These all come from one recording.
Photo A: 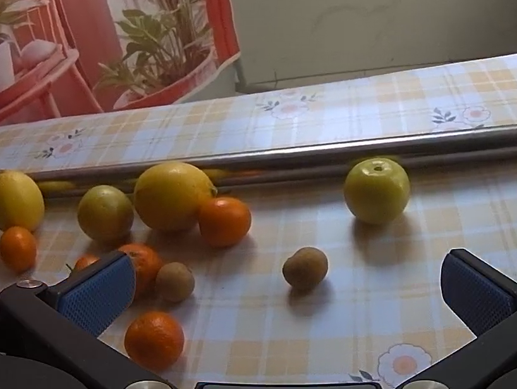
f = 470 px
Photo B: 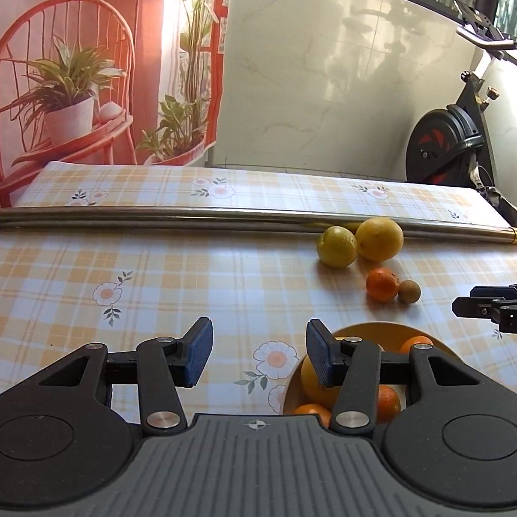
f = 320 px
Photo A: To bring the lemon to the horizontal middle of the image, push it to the right.
